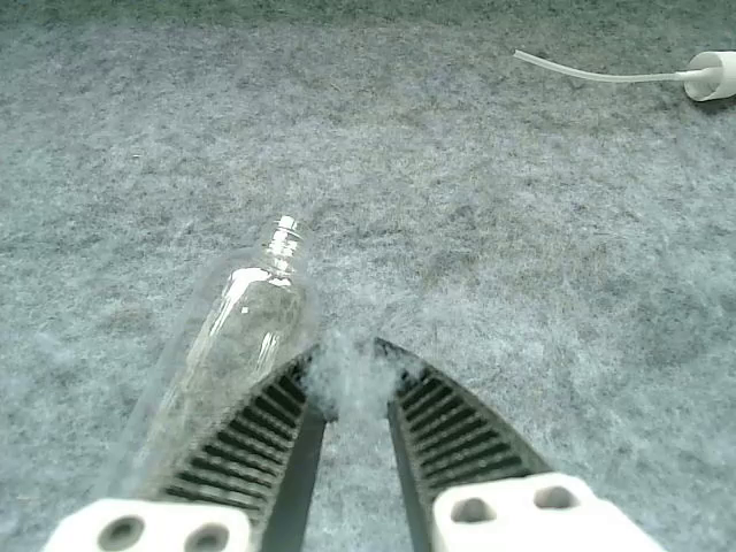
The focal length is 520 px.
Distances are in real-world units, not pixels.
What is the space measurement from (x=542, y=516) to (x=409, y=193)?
16.2cm

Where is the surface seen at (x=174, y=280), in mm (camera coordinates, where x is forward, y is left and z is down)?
(193, 72, 2)

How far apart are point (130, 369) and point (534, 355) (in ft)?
0.460

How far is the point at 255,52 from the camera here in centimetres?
26.0

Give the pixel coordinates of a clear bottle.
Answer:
(236,334)

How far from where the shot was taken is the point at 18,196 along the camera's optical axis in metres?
0.208

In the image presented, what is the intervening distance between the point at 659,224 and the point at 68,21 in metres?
0.299

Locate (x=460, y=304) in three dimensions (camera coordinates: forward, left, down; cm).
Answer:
(19.6, -3.5, 1.1)

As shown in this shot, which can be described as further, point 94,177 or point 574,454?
point 94,177

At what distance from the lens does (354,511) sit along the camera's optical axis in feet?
0.517

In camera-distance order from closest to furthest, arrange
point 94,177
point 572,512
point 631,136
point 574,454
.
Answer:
point 572,512 < point 574,454 < point 94,177 < point 631,136

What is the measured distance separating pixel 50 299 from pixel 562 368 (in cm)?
18.5

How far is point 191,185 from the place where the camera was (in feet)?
0.705

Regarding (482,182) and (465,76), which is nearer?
(482,182)

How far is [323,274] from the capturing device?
0.198m

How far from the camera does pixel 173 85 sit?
24.4 cm

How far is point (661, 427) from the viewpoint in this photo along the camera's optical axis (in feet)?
0.580

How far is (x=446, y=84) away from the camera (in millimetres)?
257
